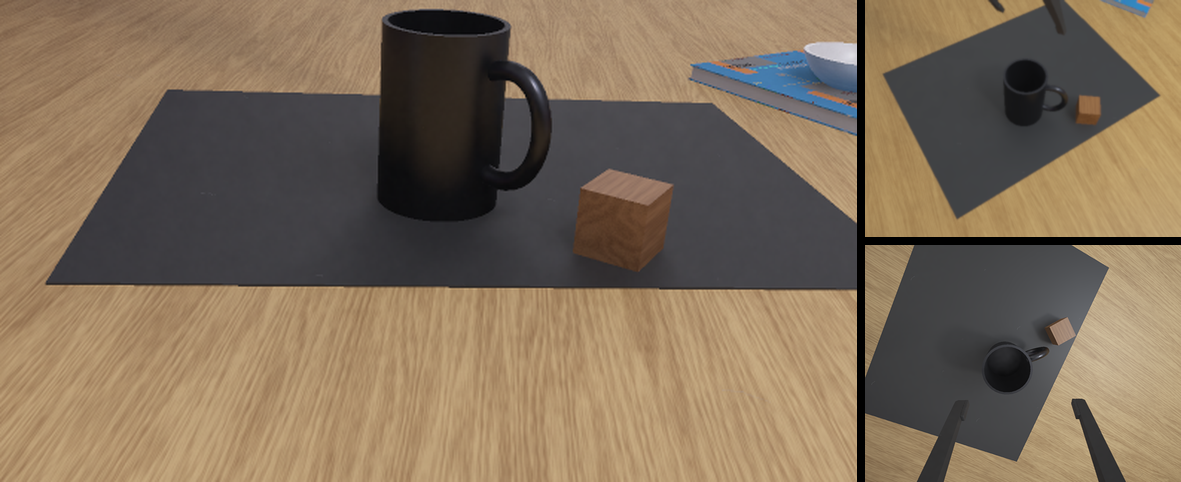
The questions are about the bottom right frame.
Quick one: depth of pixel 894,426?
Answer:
326 millimeters
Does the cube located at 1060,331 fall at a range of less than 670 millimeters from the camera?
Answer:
yep
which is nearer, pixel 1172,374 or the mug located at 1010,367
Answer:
the mug located at 1010,367
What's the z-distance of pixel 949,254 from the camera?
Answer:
293 millimeters
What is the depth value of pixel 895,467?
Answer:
337 millimeters
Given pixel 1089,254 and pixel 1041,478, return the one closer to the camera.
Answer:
pixel 1089,254
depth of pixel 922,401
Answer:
324 millimeters
